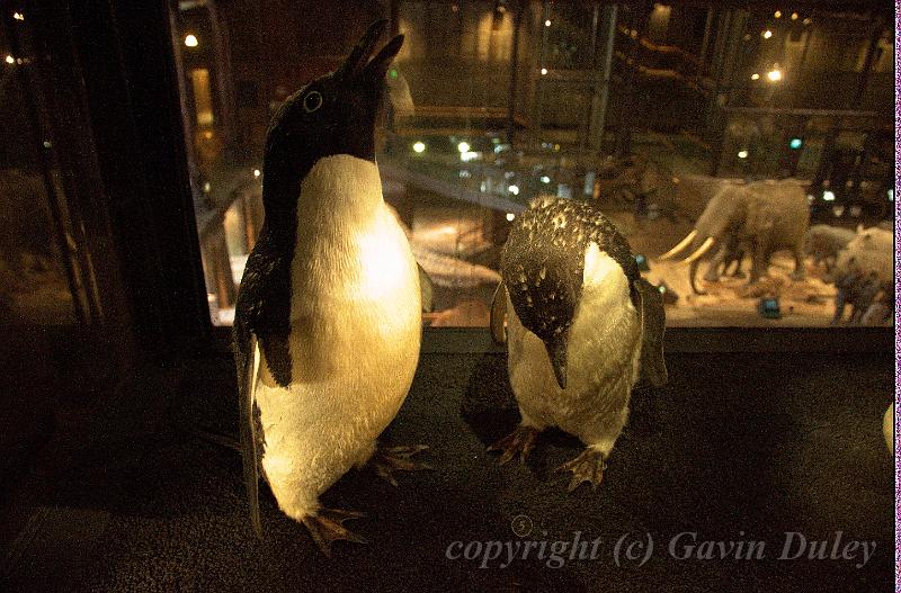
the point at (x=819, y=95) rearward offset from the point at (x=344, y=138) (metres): 0.556
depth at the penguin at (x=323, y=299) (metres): 1.076
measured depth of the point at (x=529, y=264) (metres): 1.103
